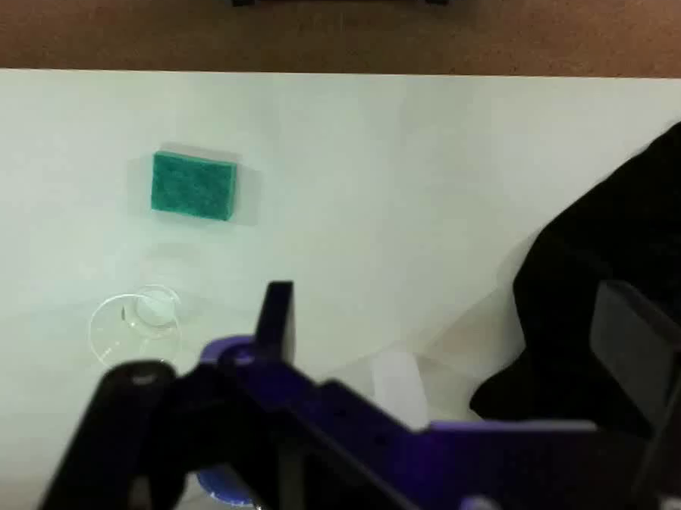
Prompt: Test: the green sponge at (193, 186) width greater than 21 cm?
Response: No.

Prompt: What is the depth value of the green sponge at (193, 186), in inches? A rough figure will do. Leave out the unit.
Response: 23

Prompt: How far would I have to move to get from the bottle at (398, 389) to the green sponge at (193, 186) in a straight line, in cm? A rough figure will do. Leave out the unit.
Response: 30

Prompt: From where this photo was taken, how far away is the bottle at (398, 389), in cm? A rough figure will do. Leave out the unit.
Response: 58

